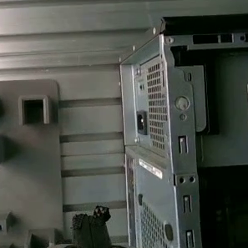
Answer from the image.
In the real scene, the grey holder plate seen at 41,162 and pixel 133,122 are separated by 11.2 cm, point to point.
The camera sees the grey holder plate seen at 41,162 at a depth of 36.7 cm.
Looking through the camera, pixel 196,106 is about 22.5 cm away.
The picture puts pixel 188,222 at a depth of 22.5 cm.
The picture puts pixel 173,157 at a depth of 22.2 cm.
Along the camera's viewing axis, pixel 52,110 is 36.7 cm out.
